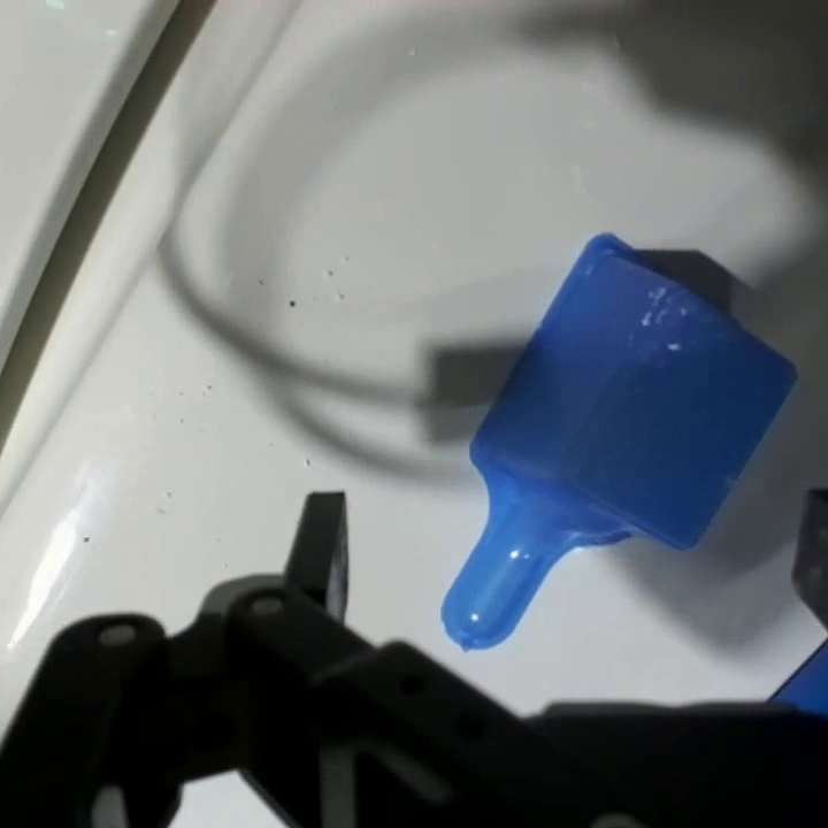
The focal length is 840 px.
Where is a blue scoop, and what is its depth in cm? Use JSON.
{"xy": [646, 389], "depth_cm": 20.4}
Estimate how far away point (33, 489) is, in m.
0.222
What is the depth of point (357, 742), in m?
0.090
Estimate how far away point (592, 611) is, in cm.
26.6
